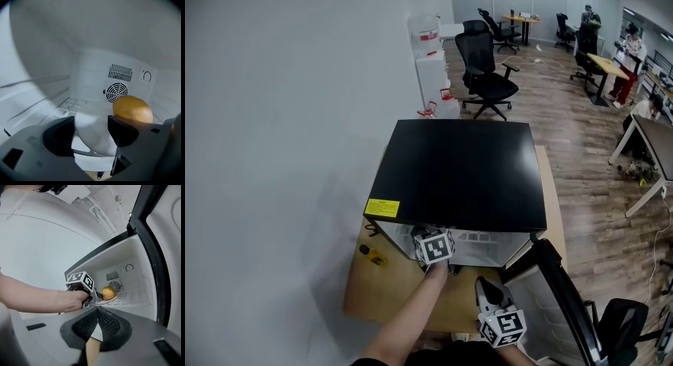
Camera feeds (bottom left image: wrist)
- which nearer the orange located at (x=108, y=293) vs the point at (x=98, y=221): The orange located at (x=108, y=293).
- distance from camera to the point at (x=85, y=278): 8 in.
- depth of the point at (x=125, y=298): 9 in.
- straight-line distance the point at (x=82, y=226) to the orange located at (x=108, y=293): 66 in.
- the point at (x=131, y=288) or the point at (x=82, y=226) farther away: The point at (x=82, y=226).
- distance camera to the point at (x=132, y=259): 11 in.
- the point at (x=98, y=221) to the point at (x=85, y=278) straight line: 112 in.
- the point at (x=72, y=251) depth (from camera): 33 in.
